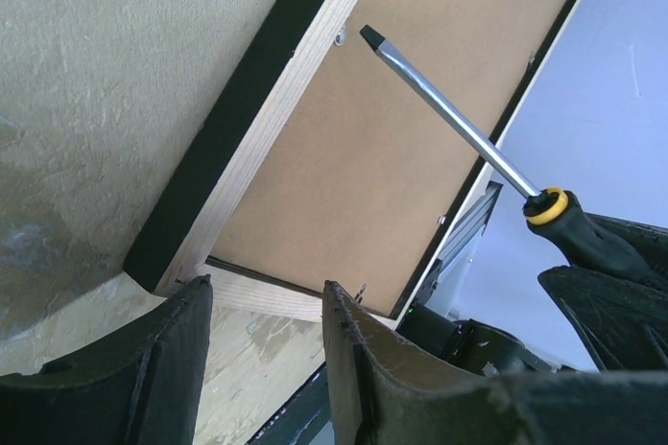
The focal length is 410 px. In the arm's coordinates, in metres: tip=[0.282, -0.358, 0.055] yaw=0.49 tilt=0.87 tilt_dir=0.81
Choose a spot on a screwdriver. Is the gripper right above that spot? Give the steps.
Screwdriver: at (595, 250)
Going straight down, the gripper lands at: (214, 252)
Gap right in the picture: about 0.094 m
Gap up in the picture: about 0.006 m
Picture right, in the arm's axes = (cos(yaw), sin(yaw)) = (cos(0.49), sin(0.49)) = (0.882, 0.471)
Picture up, in the arm's axes = (-sin(yaw), cos(yaw)) = (-0.471, 0.882)
Move = gap right * picture right + gap up * picture up = 0.094 * (0.882, 0.471) + 0.006 * (-0.471, 0.882) = (0.080, 0.050) m
New position = tip + move = (0.282, -0.358) + (0.080, 0.050) = (0.362, -0.308) m
Length of the move = sqrt(0.080^2 + 0.050^2) = 0.094 m
Lined up (within 0.02 m)? 0.094 >= 0.02, so no
